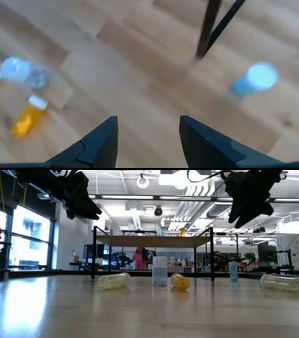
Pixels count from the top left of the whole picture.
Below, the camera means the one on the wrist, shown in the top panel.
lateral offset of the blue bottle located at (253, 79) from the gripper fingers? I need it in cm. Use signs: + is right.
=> 10.8
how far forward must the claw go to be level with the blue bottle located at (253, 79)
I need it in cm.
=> 8.4
